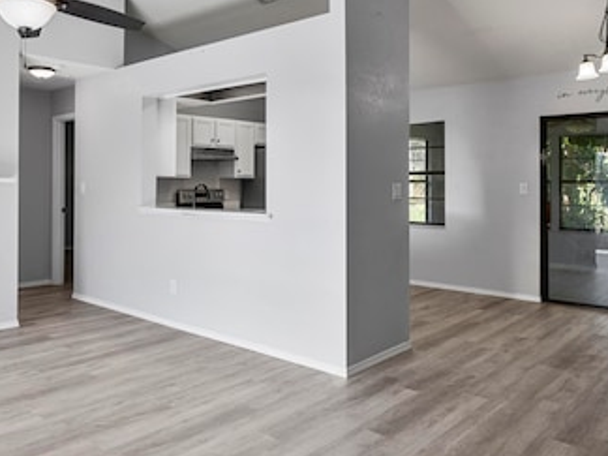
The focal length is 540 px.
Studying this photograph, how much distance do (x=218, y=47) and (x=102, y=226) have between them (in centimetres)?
239

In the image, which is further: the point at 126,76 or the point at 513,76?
the point at 513,76

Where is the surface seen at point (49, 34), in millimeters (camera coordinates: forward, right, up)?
(4911, -2448, 1857)

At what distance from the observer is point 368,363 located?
401 cm

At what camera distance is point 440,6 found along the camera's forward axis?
16.9 ft

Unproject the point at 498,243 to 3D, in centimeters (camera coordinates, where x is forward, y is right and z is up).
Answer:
(681, 225, -17)

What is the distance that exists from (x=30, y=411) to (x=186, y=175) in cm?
388

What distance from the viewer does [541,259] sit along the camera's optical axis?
6532 millimetres

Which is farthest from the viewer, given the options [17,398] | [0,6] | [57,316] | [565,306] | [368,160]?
[565,306]

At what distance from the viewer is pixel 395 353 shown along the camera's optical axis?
4318 millimetres

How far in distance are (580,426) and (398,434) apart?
102 cm

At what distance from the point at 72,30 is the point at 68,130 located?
3.01 m

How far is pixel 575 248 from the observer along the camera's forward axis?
6411 mm

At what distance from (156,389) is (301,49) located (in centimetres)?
254

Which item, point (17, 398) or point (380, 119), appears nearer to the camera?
point (17, 398)

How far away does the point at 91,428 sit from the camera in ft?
9.22

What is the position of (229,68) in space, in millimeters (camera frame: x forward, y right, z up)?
(4371, -621, 1304)

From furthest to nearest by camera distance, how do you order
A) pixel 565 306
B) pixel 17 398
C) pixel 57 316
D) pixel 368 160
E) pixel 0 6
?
pixel 565 306 → pixel 57 316 → pixel 368 160 → pixel 17 398 → pixel 0 6

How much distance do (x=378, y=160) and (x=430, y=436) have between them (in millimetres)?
1928

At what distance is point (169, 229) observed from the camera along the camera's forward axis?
16.3 ft

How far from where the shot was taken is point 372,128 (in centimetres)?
399

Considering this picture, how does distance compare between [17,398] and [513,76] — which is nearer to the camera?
[17,398]

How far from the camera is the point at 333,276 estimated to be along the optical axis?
3828 mm
